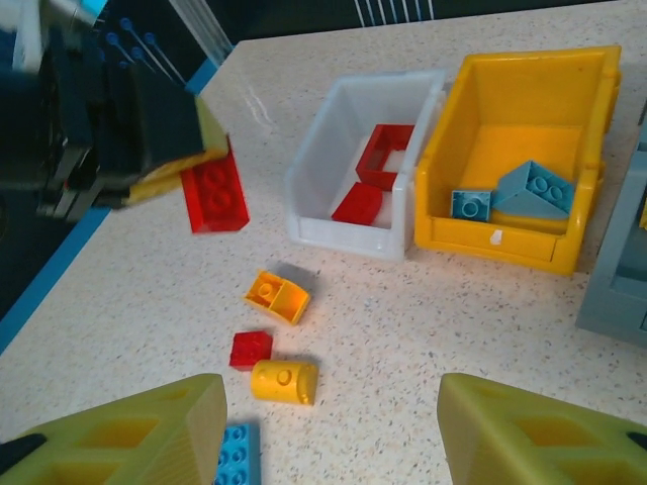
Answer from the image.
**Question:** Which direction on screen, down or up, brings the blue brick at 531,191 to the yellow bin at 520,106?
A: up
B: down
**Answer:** A

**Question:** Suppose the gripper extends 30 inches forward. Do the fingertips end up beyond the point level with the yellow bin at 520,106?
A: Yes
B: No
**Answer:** A

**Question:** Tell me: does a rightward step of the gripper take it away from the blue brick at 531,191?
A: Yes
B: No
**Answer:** B

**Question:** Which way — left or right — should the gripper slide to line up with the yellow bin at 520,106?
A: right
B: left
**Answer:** A

